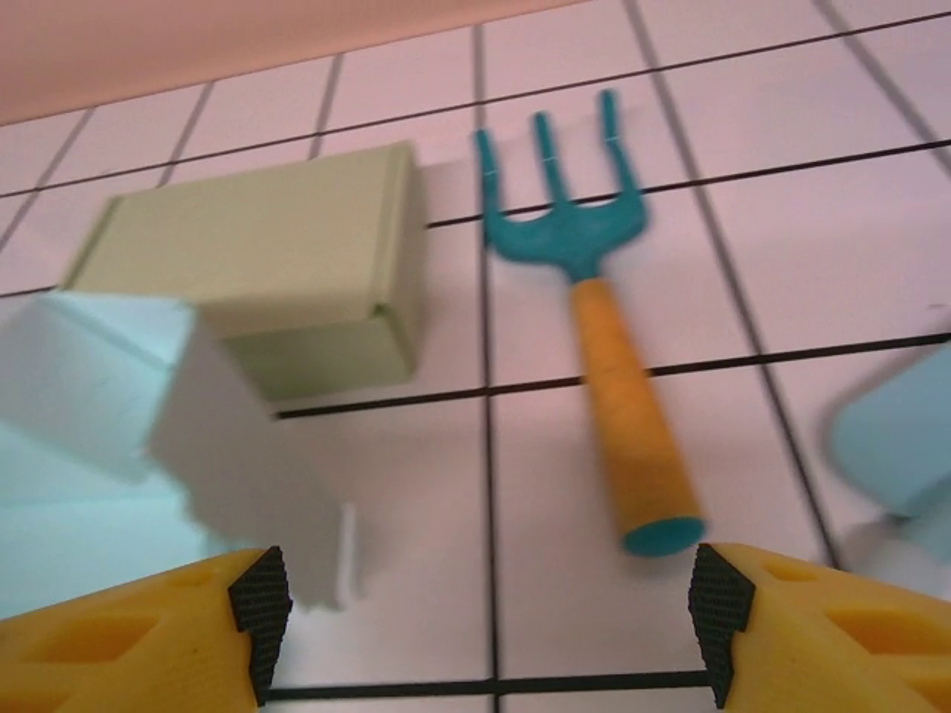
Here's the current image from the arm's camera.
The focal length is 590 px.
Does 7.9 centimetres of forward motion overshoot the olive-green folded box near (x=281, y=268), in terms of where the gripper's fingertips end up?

No.

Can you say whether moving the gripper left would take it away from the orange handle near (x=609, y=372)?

Yes.

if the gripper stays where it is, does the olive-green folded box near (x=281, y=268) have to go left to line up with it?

No.

